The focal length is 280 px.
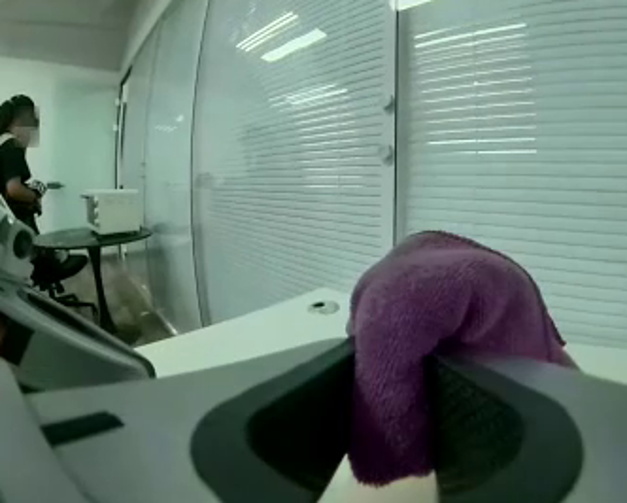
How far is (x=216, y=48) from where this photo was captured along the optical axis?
3.539 ft

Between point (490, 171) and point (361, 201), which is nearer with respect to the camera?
point (490, 171)

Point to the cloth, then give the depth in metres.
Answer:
[431, 328], 0.089 metres

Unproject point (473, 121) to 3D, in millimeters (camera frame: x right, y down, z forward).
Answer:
(282, -229, 418)

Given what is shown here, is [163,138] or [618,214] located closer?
[618,214]

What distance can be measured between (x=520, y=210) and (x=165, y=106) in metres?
1.951

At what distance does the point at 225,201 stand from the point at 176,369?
31.30 inches

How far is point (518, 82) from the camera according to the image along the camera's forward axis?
340 mm

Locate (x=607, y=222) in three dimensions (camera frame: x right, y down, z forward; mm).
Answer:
(443, -22, 290)

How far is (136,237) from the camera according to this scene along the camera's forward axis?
1.746 metres

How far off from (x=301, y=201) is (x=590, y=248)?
67.1 cm

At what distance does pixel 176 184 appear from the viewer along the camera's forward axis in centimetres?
150.4

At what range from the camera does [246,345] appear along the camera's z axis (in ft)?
1.601

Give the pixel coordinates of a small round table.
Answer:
(101, 239)

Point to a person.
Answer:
(16,159)

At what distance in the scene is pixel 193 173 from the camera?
132.8 centimetres

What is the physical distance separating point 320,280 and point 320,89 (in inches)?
19.87

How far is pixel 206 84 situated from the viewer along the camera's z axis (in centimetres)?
115.9

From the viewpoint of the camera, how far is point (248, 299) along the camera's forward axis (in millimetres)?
1092

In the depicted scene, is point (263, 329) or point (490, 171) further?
point (263, 329)
